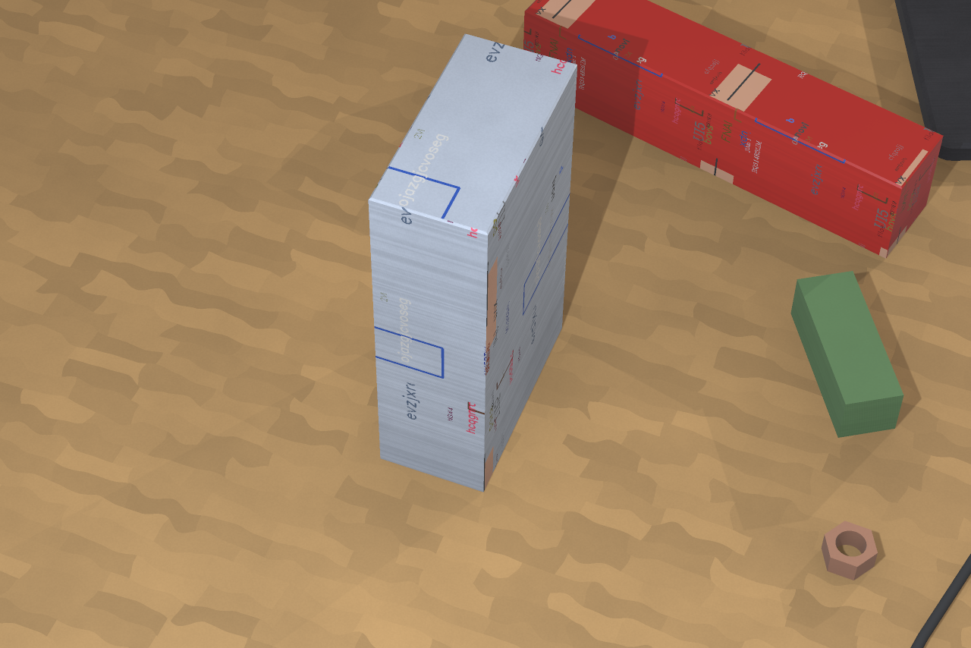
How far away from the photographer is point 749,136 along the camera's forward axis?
977mm

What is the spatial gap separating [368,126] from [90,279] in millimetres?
154

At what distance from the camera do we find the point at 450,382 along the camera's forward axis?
2.772 ft

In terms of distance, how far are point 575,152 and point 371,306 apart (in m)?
0.133

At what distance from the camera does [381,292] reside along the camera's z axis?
81.9cm

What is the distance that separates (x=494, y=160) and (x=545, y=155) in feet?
0.113

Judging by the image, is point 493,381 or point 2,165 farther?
point 2,165

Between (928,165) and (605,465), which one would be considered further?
(928,165)

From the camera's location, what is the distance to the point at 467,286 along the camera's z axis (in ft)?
2.614

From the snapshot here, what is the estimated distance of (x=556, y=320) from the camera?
0.933m

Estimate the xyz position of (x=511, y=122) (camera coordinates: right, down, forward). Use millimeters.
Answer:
(10, -75, 806)

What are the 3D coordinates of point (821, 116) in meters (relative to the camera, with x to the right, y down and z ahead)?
(0.150, -0.093, 0.968)

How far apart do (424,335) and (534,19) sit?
9.37 inches

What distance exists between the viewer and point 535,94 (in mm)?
815

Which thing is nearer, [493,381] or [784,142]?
[493,381]

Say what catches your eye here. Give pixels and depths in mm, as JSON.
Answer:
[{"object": "nut", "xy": [852, 539], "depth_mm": 876}, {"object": "block", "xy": [846, 354], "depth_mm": 913}]

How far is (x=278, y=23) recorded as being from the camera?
1072mm

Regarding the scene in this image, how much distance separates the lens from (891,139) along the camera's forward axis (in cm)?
95.9
